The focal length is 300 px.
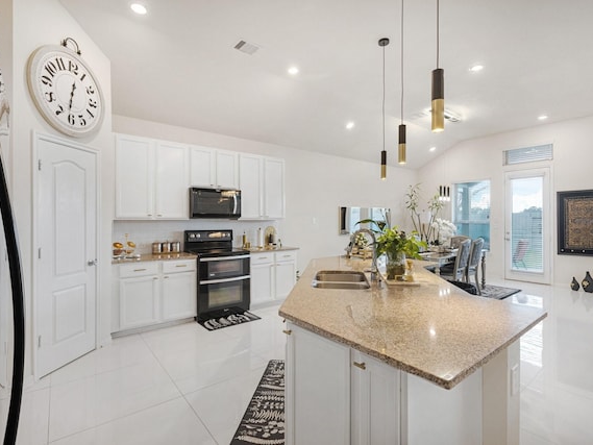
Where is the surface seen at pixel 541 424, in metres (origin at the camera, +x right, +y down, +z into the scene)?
(1.63, 1.34, 1.99)

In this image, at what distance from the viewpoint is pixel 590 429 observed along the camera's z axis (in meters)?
1.92

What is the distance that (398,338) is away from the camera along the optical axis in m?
1.21

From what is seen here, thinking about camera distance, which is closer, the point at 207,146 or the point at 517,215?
the point at 207,146

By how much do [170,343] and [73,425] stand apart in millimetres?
1313

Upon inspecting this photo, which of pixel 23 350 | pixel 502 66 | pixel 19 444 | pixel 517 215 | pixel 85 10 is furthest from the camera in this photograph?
pixel 517 215

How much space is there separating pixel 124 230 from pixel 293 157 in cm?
319

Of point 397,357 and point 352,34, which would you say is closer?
point 397,357

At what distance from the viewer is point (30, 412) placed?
2156 mm

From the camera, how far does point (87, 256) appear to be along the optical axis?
10.0 feet

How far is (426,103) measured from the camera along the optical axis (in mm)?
4870

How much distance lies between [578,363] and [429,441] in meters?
2.76

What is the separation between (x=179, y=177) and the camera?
4.16 metres

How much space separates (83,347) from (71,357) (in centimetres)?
15

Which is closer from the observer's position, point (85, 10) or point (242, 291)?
point (85, 10)

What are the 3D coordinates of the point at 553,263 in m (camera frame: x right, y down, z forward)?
(5.07, 0.80, 5.89)

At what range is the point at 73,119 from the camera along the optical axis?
289cm

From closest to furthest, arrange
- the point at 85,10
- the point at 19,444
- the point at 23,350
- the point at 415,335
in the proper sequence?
the point at 23,350, the point at 415,335, the point at 19,444, the point at 85,10

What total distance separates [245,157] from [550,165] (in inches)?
235

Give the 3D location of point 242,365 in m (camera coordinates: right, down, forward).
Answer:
(-0.50, 1.33, 2.84)

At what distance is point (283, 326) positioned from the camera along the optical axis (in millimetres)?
3865

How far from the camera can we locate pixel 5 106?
57cm

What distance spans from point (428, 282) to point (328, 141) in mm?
4245
